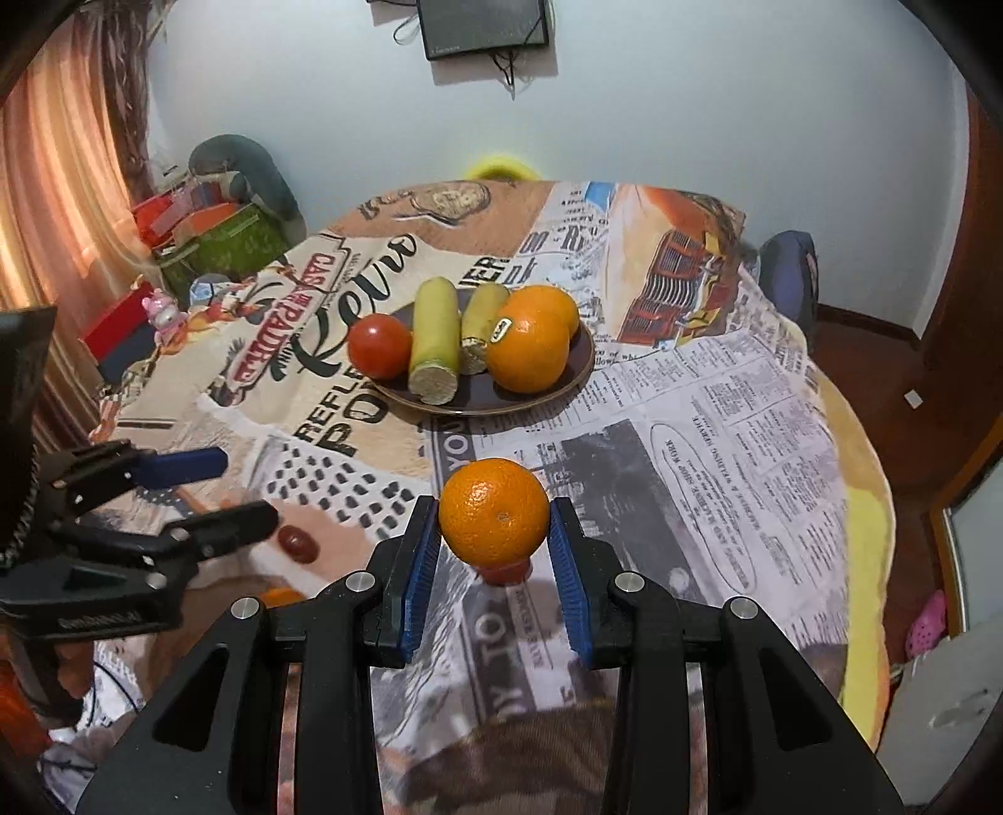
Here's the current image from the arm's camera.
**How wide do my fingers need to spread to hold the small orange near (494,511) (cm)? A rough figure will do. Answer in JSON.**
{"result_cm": 3}

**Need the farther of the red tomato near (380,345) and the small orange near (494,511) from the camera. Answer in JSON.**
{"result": "red tomato"}

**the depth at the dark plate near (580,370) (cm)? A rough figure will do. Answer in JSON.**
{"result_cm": 29}

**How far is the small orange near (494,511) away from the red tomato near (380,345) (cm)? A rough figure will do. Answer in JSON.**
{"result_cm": 19}

